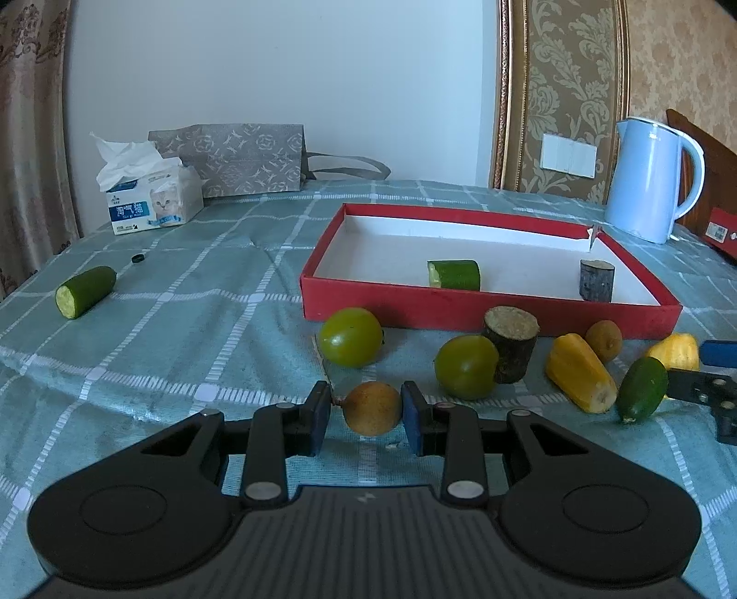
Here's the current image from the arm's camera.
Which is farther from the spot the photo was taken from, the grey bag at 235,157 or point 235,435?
grey bag at 235,157
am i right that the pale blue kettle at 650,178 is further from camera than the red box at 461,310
Yes.
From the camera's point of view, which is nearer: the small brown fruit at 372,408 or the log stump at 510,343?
small brown fruit
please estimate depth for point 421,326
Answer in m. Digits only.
0.230
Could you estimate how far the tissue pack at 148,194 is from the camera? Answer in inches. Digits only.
15.6
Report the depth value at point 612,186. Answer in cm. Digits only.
53.0
